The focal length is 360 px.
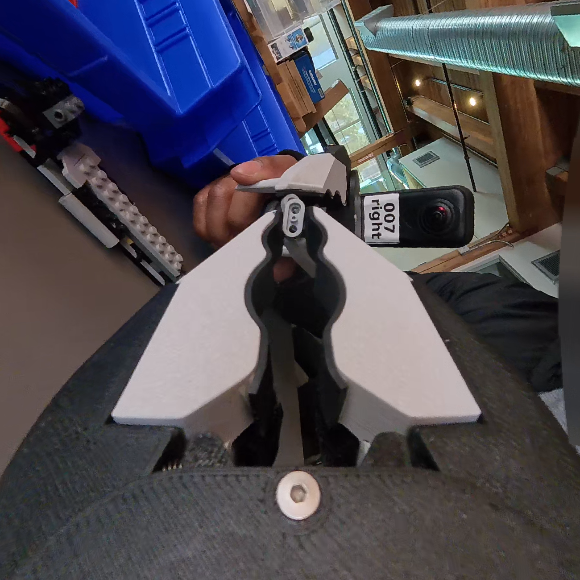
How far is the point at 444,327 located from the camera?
83 mm

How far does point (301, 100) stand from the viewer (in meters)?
1.50

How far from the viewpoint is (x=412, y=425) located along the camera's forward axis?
0.215ft

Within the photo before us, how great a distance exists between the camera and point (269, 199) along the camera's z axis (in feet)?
0.78

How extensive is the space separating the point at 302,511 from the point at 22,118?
0.18m

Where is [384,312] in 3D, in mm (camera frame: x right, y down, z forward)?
(23, 5, 87)

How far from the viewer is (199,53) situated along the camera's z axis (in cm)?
22.6

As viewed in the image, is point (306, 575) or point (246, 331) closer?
point (306, 575)

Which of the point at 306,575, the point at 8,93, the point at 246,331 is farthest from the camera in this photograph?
the point at 8,93

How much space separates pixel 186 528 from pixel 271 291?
0.07 meters

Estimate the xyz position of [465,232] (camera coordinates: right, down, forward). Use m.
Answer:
(0.125, -0.042, 0.249)

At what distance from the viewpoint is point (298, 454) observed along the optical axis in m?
0.32

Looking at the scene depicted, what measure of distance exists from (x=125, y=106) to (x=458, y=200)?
225mm

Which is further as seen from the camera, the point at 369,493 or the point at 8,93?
the point at 8,93

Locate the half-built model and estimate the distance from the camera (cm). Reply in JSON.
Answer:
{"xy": [86, 181], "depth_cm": 17.4}

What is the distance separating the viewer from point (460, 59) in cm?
314.0

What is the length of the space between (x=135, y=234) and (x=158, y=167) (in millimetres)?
106

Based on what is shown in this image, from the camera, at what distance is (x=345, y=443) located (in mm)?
323
